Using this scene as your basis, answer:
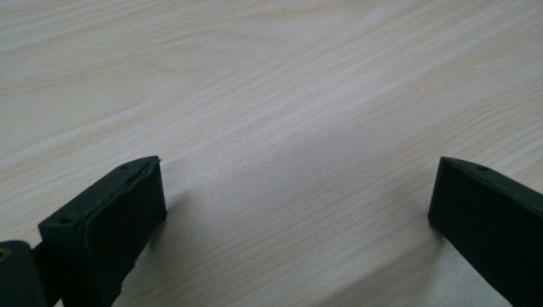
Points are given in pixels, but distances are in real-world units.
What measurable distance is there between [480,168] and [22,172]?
0.508 feet

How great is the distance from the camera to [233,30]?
13.8cm

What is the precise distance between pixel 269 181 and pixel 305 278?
3.5 cm

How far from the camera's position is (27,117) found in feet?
0.38

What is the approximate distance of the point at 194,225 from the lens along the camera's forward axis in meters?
0.10

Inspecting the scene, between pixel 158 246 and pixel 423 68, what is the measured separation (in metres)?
0.13

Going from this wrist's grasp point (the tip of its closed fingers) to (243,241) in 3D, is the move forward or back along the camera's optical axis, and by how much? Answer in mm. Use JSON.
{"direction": "back", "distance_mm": 20}

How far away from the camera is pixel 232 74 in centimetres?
12.6

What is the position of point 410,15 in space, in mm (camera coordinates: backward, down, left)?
(-142, -71, -72)

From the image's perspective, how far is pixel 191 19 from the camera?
142mm

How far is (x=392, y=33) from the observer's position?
0.448 ft

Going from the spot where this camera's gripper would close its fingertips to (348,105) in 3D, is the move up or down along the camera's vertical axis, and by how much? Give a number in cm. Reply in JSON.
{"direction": "up", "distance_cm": 2.8}

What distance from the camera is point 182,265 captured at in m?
0.09

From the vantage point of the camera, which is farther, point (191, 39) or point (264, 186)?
point (191, 39)

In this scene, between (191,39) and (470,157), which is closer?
(470,157)

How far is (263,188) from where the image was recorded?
0.10 metres

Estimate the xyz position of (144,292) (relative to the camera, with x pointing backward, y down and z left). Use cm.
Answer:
(-8.7, 4.4, 4.0)

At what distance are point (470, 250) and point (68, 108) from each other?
0.503 ft

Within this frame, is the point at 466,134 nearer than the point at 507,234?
No

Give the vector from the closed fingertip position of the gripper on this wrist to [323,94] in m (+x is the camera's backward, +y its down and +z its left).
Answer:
(-0.007, -0.033, -0.013)

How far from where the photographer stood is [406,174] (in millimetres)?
104

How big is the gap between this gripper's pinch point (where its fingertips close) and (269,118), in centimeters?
2.4

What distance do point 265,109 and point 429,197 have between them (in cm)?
7.1

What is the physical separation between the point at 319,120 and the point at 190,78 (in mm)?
61

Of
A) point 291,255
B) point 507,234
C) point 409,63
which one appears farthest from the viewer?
point 409,63

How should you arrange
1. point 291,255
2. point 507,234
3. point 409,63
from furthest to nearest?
point 409,63
point 291,255
point 507,234

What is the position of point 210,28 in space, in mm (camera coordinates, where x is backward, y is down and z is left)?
(-139, -63, 31)
